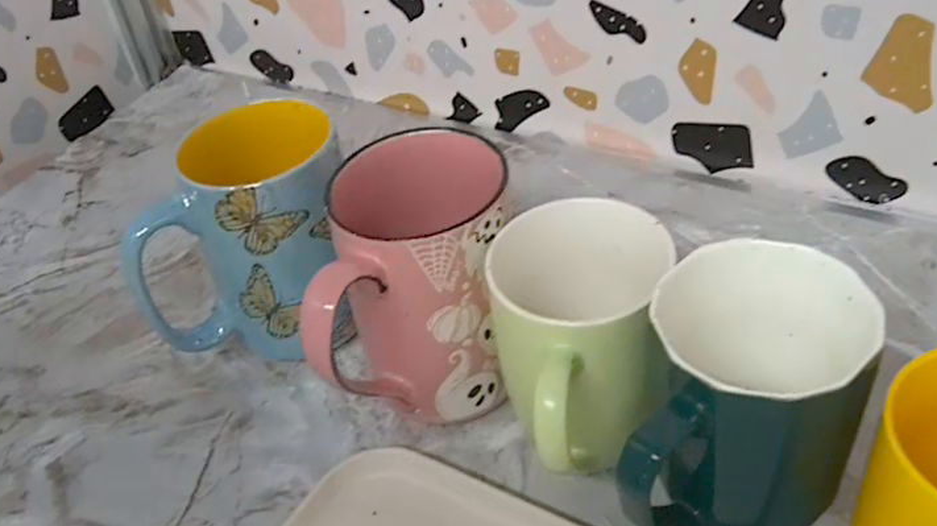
Prompt: Which way should I push the blue butterfly mug at pixel (264, 141) to get it farther from the pale green mug at pixel (580, 256): right or left, from the camera's view?
Response: left

Prompt: To crop the pink mug at pixel (422, 185) out of the photo while keeping the dark teal mug at pixel (765, 317), which edge should you trim from: bottom or top?
Response: top

Prompt: To swap the blue butterfly mug at pixel (264, 141) and the pale green mug at pixel (580, 256), which way should someone at the camera slide the blue butterfly mug at pixel (264, 141), right or left?
Response: right

Prompt: Asked which side of the dark teal mug at pixel (765, 317) the pink mug at pixel (422, 185) is on, which answer would be a lie, left or right?
Response: right

